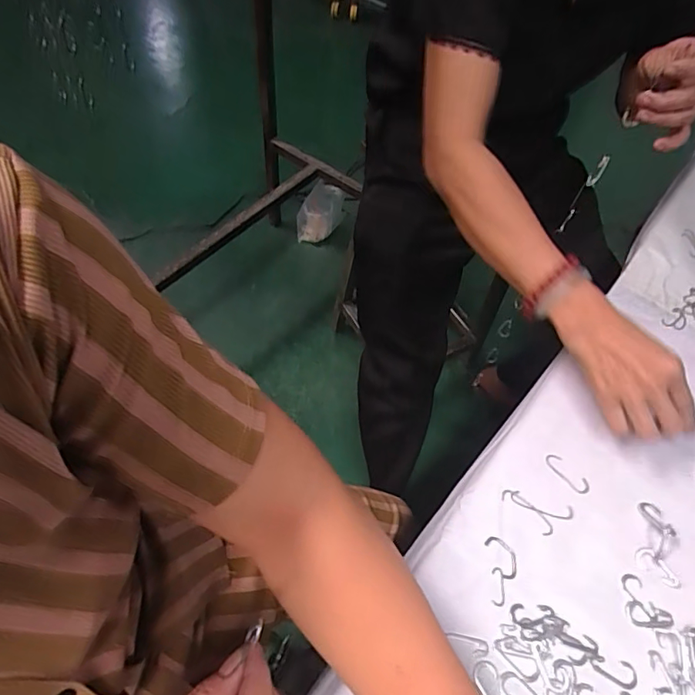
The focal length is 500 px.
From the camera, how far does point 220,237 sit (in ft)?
4.054

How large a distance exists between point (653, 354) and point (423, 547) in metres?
0.262

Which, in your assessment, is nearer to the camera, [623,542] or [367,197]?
[623,542]

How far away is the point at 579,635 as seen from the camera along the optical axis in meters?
0.395

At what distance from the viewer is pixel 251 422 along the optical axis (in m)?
0.272

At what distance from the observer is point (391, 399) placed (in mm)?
956

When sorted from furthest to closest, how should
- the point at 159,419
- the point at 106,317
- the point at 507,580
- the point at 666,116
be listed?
the point at 666,116 → the point at 507,580 → the point at 159,419 → the point at 106,317

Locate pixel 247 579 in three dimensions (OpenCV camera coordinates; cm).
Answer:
(-9.3, 21.6, 46.8)

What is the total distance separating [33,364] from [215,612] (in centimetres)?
34.7

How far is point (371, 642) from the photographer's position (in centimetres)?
28.2

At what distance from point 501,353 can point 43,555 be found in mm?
1028

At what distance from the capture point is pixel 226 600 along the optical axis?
456mm

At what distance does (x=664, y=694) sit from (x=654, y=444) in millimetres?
212

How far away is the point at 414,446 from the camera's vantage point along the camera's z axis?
1004 millimetres

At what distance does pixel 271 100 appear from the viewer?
135.8cm

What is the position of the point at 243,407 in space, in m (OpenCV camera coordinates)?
(-0.056, 0.033, 0.270)

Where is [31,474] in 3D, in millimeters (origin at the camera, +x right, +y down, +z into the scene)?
(-128, 51, 204)

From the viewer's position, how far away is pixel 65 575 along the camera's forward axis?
0.236 m

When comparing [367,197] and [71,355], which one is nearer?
[71,355]

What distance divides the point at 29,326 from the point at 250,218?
1.136 metres

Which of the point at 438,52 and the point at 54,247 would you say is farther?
the point at 438,52

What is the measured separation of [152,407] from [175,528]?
22.1cm

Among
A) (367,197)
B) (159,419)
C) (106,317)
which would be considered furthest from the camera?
(367,197)
